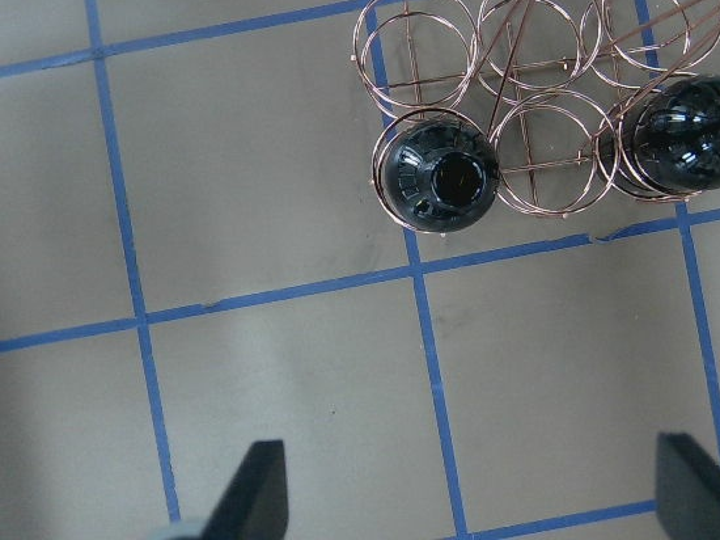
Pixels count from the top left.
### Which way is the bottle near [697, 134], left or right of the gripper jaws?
right

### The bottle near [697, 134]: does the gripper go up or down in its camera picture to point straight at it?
up

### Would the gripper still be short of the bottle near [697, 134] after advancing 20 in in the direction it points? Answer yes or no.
no

